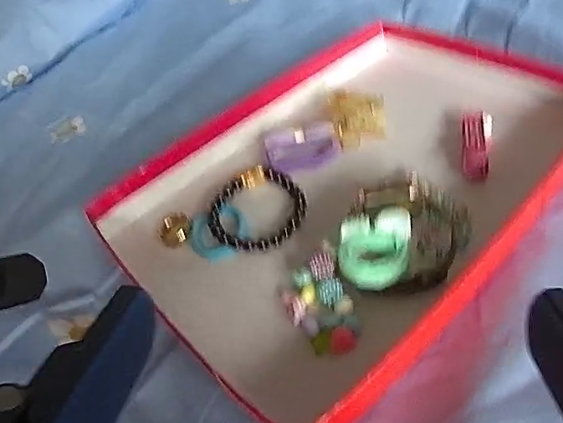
In real life, the one that is shorter in length out of the red-rimmed box at x=551, y=113 and the green scrunchie is the green scrunchie.
In this photo, the way the red-rimmed box at x=551, y=113 must go, left or right, to reach the green scrunchie is left.
The green scrunchie is the target; the vertical direction the pink clip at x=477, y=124 needs to travel in the image is down.
Taking the green scrunchie as reference, the pink clip appears on the right side in the photo.
the on-screen vertical direction for getting the red-rimmed box at x=551, y=113 to the green scrunchie is down
